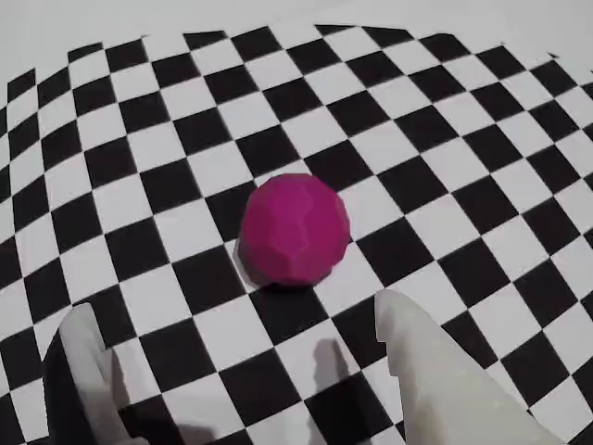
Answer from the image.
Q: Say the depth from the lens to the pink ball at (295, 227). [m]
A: 0.141
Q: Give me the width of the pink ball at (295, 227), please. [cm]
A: 3.2
